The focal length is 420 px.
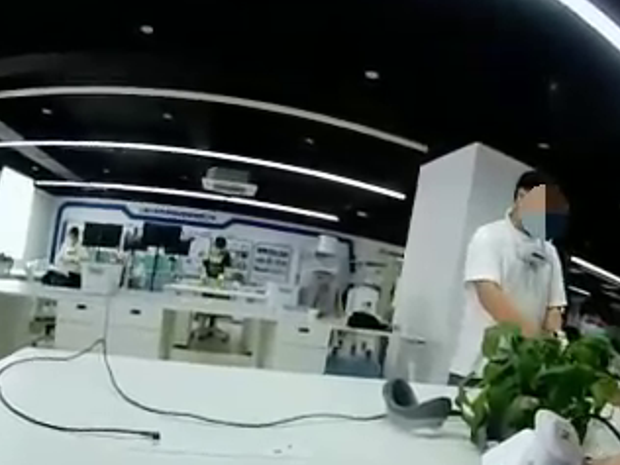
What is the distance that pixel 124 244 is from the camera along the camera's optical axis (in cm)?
484.6

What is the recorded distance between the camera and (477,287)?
1566mm

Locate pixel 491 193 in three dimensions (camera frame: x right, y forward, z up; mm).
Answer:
(1428, 3141, 384)

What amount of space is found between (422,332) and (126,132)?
3.771 m

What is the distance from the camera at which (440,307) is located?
119.75 inches

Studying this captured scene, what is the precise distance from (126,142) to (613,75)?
181.64 inches

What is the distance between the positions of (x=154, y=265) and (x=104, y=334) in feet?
8.622

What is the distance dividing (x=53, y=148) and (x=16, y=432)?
17.060ft

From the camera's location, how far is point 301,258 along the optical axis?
17.542ft

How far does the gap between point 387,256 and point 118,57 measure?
3888 millimetres

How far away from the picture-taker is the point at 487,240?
5.424ft

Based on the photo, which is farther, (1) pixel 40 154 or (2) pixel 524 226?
(1) pixel 40 154

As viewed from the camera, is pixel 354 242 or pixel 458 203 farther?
pixel 354 242

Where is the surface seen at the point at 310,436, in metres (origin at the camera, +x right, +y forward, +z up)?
(-0.003, 0.679, -0.362)

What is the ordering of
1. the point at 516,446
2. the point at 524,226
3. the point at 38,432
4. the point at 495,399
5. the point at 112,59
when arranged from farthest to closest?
the point at 112,59, the point at 524,226, the point at 495,399, the point at 38,432, the point at 516,446

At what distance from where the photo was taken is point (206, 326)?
14.045ft

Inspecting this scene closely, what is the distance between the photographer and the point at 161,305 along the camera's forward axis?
245.1 cm

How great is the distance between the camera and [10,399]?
59.5 cm

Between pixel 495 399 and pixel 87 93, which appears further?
pixel 87 93

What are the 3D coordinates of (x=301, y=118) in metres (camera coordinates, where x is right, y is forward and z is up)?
(-0.100, 3.718, 1.055)

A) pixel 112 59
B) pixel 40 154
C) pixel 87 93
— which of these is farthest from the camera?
pixel 40 154

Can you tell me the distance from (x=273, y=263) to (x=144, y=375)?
14.291 feet

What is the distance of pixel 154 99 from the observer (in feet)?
11.535
